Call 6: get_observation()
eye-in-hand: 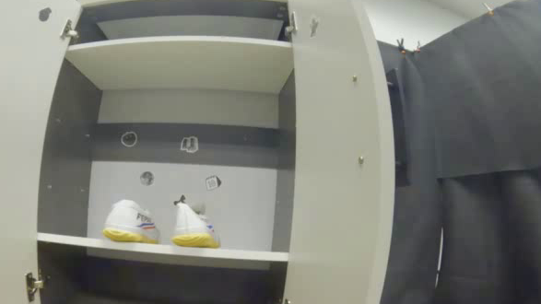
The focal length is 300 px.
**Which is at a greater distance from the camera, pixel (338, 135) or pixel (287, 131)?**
pixel (287, 131)

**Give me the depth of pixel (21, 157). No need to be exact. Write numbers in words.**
thirty-seven centimetres

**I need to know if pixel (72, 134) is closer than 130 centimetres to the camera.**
yes

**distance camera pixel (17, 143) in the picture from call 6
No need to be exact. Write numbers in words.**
thirty-five centimetres

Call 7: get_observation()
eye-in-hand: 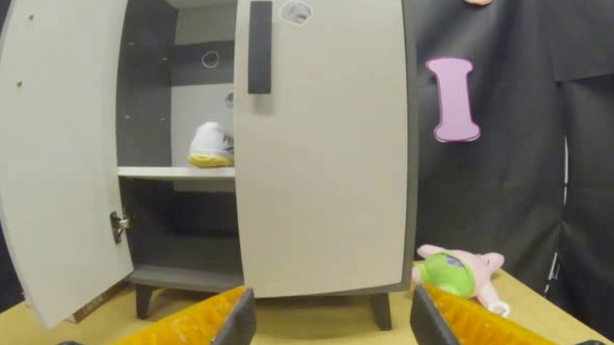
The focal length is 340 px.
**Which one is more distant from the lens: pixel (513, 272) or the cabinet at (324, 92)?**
pixel (513, 272)

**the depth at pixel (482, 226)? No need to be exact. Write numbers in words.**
ninety-eight centimetres

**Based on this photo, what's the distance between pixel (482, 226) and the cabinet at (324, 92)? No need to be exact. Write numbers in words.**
eighty-three centimetres

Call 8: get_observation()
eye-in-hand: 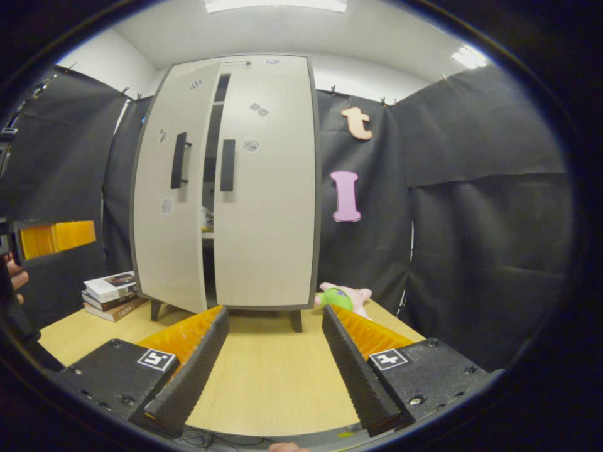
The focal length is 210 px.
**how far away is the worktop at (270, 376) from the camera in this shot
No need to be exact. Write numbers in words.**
thirty-three centimetres

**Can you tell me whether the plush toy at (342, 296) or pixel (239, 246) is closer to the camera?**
pixel (239, 246)

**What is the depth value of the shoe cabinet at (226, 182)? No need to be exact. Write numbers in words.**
forty-two centimetres

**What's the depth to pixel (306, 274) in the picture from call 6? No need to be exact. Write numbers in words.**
thirty-seven centimetres

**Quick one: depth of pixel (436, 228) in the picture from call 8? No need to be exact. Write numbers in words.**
ninety-one centimetres

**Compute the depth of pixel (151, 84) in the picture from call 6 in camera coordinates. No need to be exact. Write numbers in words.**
seventy-three centimetres

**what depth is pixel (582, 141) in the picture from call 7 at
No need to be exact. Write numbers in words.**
eighty-two centimetres

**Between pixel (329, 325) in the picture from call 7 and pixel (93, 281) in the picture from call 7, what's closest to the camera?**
pixel (93, 281) in the picture from call 7

